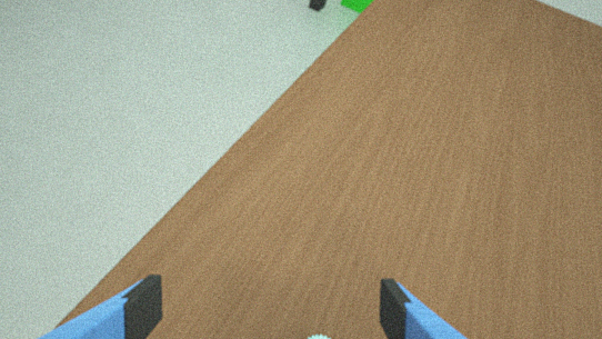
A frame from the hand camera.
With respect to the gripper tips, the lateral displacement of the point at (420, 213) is 5.2 inches to the right.
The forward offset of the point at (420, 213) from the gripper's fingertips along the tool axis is 7.9 inches.
